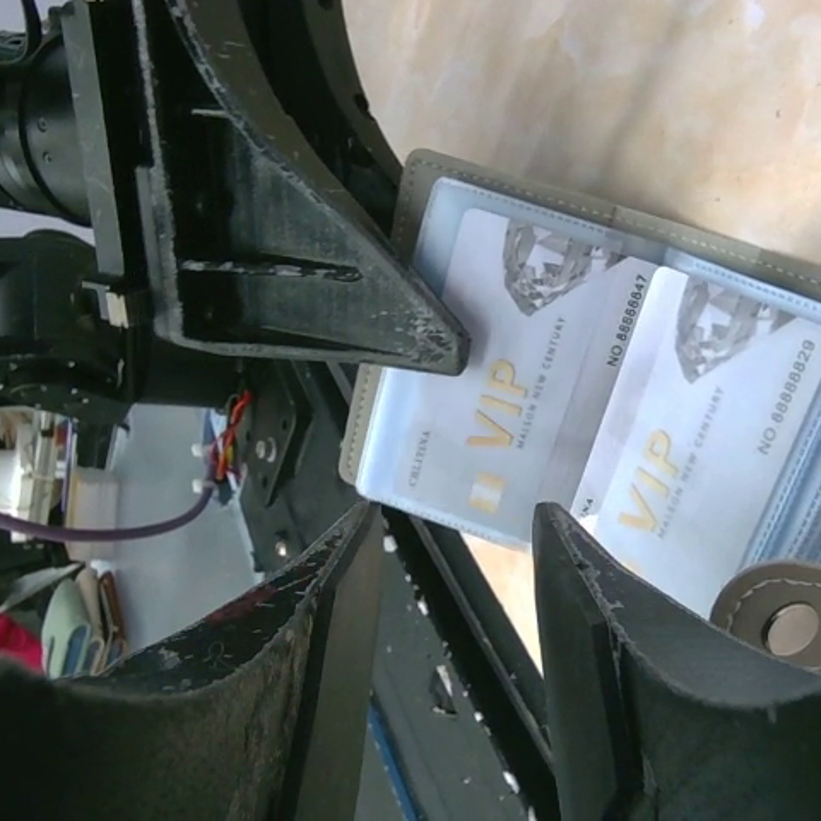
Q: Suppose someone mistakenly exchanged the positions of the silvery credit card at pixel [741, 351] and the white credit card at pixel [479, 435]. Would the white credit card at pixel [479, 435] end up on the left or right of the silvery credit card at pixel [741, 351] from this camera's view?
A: right
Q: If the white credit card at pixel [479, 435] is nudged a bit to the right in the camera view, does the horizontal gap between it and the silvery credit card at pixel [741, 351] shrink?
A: yes
